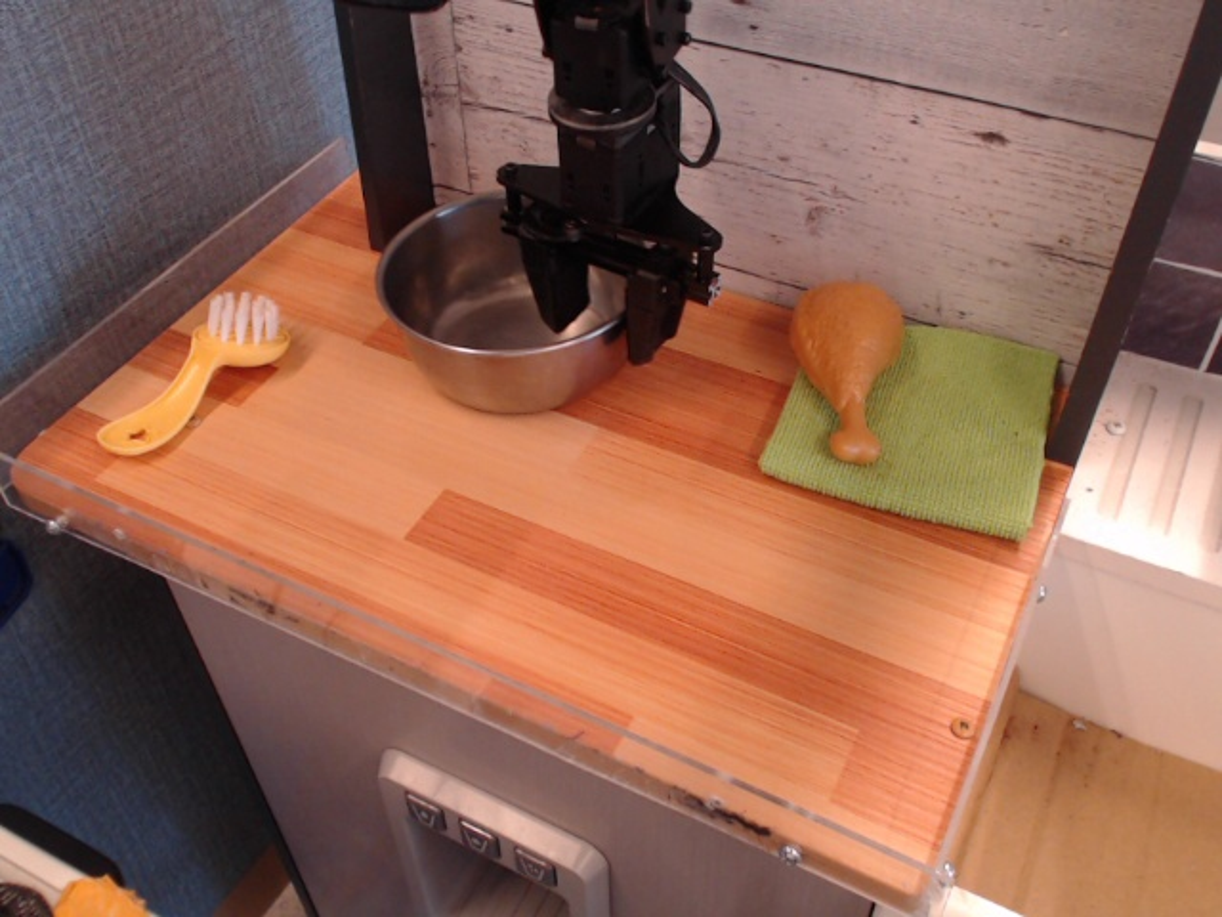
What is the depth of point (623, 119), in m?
0.414
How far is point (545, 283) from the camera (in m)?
0.486
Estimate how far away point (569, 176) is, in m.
0.442
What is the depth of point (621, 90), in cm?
40.6
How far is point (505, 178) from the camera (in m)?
0.471
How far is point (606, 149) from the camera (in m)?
0.423
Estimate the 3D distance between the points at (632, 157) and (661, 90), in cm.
2.7
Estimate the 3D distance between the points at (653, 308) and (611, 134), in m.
0.074
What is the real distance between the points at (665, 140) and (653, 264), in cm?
4.8
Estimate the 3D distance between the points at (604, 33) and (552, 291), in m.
0.124
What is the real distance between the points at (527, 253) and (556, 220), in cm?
1.8
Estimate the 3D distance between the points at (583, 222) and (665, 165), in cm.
4.1
